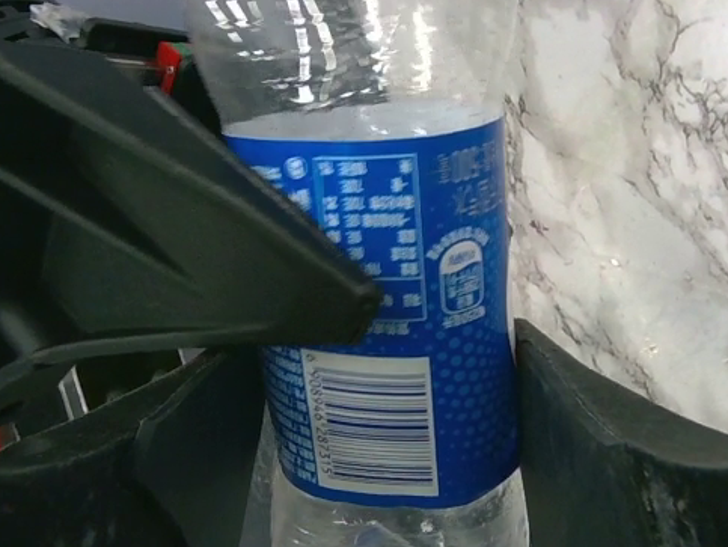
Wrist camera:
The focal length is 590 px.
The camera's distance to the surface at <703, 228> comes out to 32.6cm.
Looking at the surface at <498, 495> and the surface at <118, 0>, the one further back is the surface at <118, 0>.
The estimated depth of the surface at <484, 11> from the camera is 10.2cm.
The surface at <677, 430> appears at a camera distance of 7.4cm.
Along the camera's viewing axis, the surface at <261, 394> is 13.9cm out.
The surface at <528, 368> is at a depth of 12.0cm.
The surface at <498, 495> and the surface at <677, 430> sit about 5.6cm from each other.
